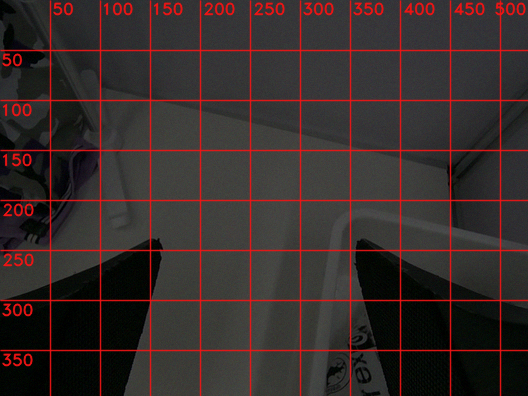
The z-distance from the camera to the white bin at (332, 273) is 31.3 cm.
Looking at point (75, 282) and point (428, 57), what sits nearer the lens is point (75, 282).
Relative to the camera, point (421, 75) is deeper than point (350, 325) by 8.5 cm.
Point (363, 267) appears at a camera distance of 13.8 cm.
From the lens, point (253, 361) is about 41.6 cm away.
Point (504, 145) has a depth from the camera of 54.4 cm.
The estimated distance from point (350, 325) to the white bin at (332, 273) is 16.1 cm.
